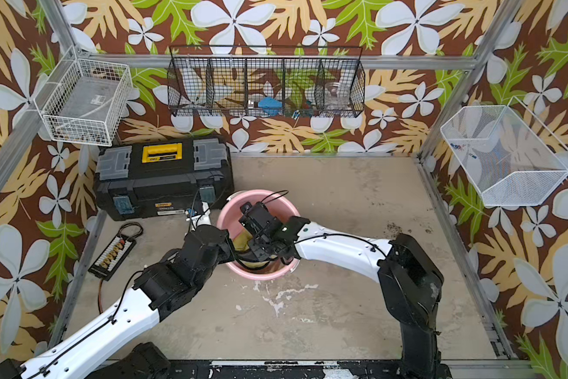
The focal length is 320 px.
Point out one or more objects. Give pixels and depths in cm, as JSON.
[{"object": "black wire basket", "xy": [219, 80], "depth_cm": 99.2}, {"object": "blue item in basket", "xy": [270, 105], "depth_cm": 96.2}, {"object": "black base rail", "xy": [385, 378], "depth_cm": 76.0}, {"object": "white wire basket", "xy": [85, 101], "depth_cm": 87.8}, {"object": "white mesh basket", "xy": [511, 158], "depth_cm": 82.9}, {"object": "aluminium frame corner post", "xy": [514, 0], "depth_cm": 81.2}]
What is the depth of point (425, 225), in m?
1.039
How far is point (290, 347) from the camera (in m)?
0.809
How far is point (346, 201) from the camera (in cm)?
109.2
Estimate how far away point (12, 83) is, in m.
0.705
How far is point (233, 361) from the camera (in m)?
0.792
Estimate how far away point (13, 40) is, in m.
0.716
